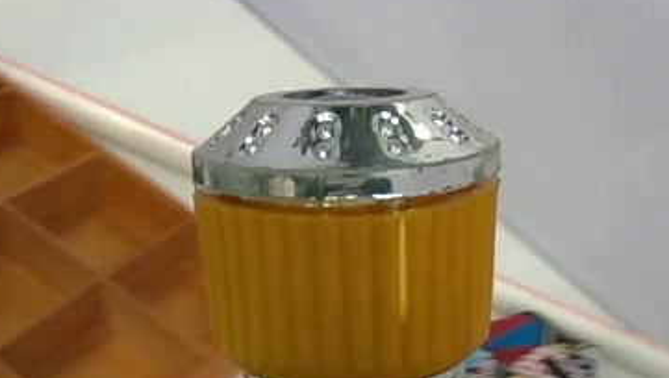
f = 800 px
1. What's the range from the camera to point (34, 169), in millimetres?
577 millimetres, roughly.
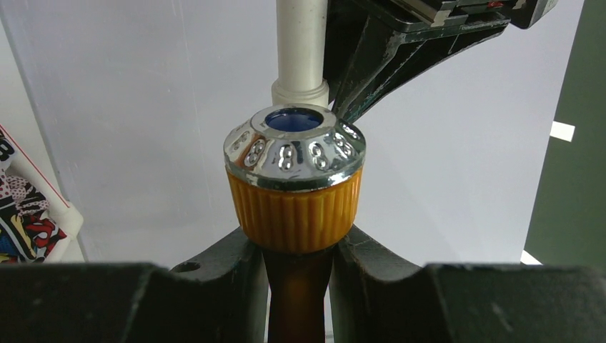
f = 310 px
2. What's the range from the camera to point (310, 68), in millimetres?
156 millimetres, roughly.
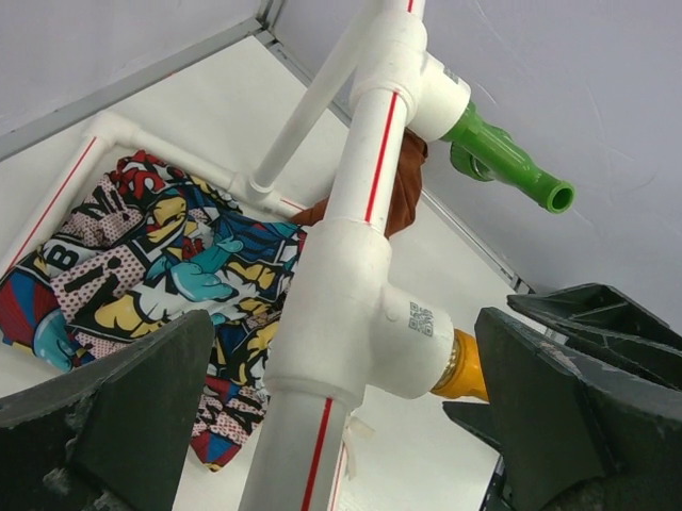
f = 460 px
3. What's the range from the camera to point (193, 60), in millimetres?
668 millimetres, roughly.
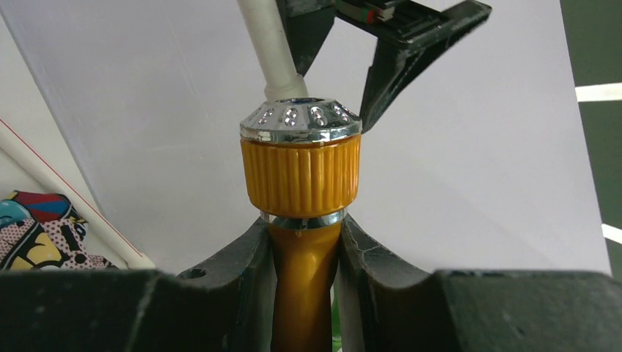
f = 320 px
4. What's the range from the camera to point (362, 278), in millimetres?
71 millimetres, roughly.
